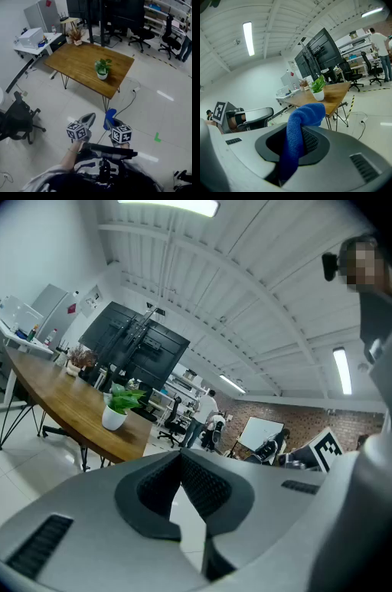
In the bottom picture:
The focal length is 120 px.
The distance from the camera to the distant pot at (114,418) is 0.37 metres.
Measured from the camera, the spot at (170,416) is 2.81 metres away.
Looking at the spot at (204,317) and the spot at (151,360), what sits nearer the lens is the spot at (151,360).
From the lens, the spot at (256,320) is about 1.85 metres away.
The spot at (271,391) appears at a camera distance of 3.79 metres.
